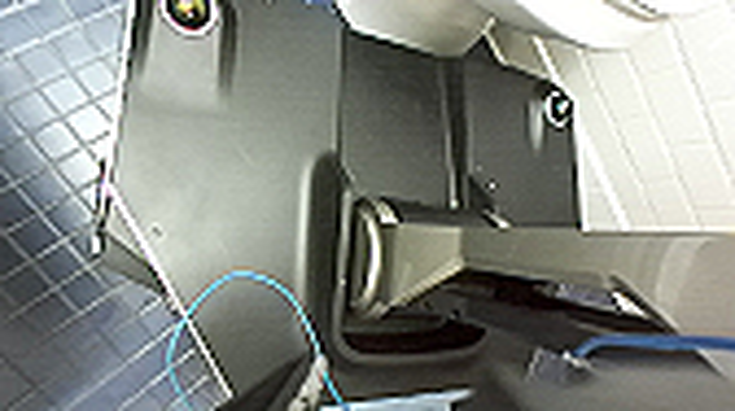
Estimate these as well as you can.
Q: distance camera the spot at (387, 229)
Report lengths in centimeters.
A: ~35.7 centimeters.
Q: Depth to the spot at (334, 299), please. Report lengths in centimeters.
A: ~39.7 centimeters.
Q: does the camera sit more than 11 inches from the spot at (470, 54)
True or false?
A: True.
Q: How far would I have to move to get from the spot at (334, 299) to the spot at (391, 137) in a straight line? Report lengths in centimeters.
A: ~23.9 centimeters.
